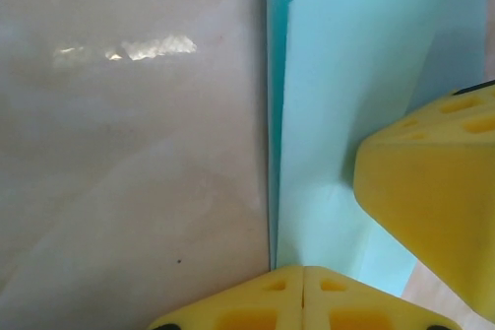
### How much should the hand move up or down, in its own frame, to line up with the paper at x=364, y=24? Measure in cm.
up by 5.7 centimetres

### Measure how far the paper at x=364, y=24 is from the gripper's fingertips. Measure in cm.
6.4 centimetres

